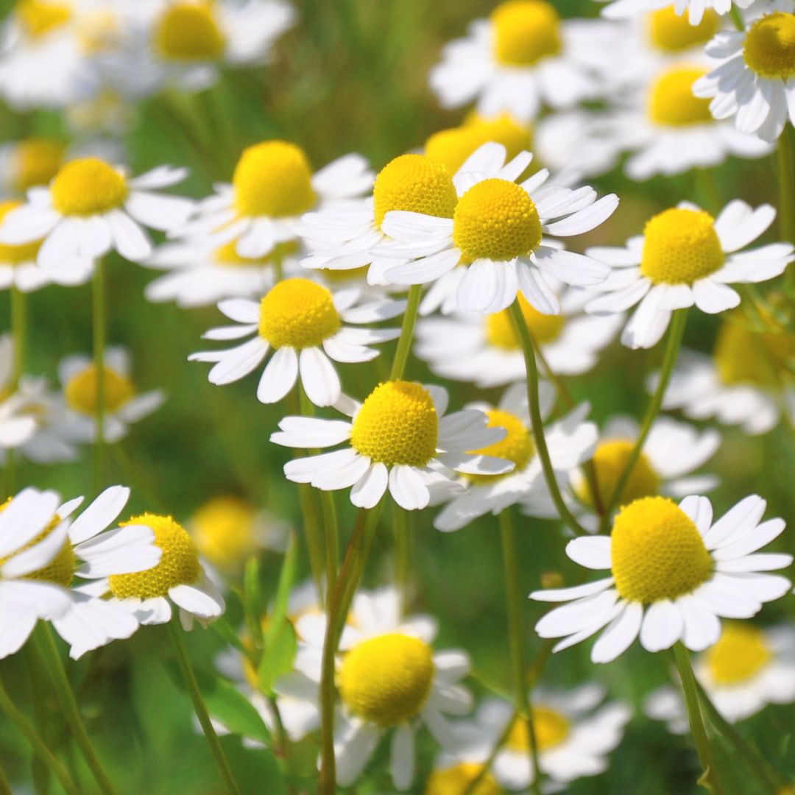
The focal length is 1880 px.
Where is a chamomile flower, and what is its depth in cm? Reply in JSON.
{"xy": [394, 447], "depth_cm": 16.8}
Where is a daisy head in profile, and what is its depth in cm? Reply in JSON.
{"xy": [298, 338], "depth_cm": 18.3}
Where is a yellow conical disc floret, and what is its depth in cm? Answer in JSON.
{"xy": [656, 552], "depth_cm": 16.0}
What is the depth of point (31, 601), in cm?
14.5
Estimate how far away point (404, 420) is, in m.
0.17
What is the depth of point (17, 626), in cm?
14.9
